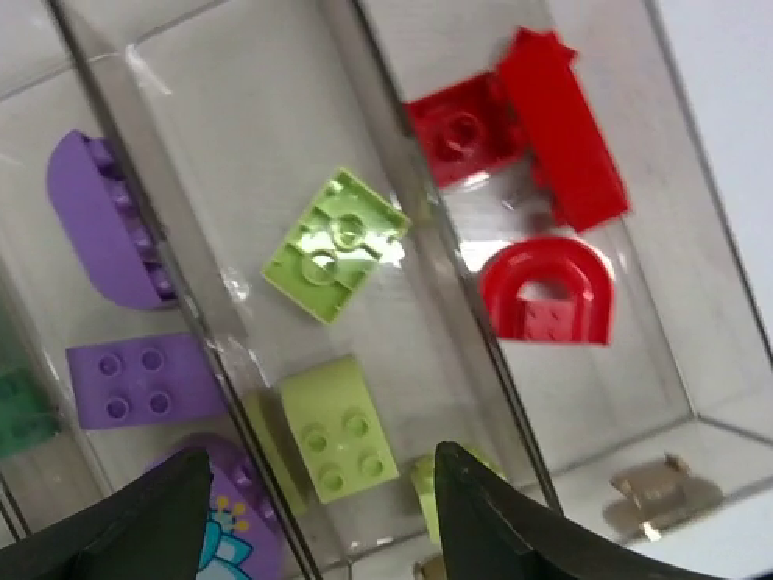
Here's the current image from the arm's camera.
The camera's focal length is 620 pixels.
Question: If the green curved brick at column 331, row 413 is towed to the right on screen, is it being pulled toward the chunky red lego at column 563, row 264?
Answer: Yes

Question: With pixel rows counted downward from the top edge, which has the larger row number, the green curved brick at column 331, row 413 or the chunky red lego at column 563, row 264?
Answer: The green curved brick

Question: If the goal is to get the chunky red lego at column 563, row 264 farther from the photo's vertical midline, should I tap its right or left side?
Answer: Left

